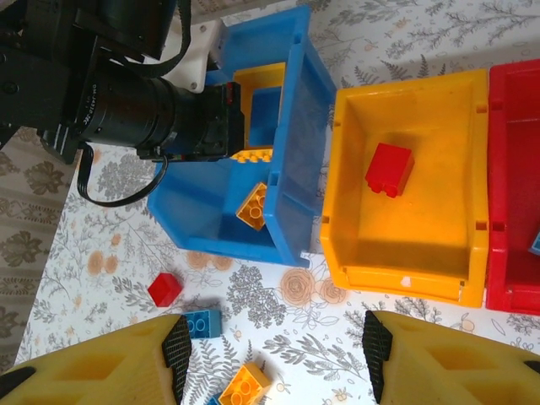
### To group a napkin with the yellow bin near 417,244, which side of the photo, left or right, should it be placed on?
Right.

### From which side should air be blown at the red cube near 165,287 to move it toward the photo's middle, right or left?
Left.

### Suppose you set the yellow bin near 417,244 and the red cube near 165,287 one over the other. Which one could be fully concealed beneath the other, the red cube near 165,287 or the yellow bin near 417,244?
The red cube.

